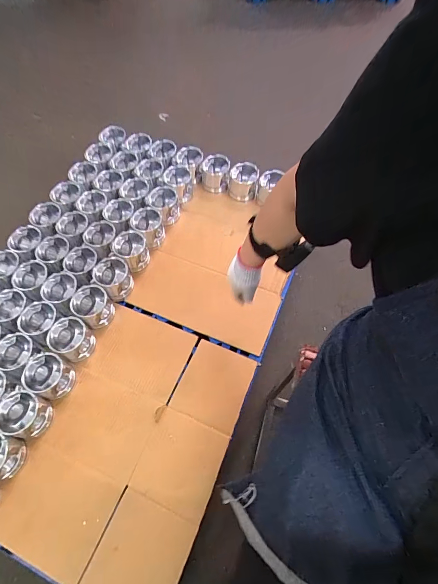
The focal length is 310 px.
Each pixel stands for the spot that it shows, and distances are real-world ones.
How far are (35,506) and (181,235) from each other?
2.614 feet

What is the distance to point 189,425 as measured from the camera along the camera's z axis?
2.382 ft

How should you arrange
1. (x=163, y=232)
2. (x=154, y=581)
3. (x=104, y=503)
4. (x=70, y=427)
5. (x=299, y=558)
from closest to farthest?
(x=299, y=558)
(x=154, y=581)
(x=104, y=503)
(x=70, y=427)
(x=163, y=232)

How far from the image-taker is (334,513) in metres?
0.348

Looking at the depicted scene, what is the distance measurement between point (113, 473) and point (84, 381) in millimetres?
233

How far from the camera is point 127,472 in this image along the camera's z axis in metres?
0.667

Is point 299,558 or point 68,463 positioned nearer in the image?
point 299,558

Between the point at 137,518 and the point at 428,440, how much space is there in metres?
0.597

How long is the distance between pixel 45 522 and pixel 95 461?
0.477ft

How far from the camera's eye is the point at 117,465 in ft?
2.215

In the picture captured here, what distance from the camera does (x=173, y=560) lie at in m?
0.588

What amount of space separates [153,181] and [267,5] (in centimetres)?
175.5

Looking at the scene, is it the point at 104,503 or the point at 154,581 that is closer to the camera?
the point at 154,581

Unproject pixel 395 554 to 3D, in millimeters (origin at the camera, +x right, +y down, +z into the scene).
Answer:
(190, 284, 332)

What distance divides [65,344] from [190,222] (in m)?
0.534

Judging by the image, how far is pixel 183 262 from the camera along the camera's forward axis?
0.973m

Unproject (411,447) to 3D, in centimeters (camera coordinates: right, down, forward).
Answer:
(18.5, 15.1, 30.4)

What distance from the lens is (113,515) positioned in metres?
0.620

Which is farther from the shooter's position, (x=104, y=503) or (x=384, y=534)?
(x=104, y=503)

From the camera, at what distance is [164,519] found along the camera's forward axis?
2.032 ft

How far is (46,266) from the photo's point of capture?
2.766ft

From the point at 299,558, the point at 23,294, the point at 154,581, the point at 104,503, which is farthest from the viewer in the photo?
the point at 23,294

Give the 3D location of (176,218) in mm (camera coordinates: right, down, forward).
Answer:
(-146, -240, 1047)
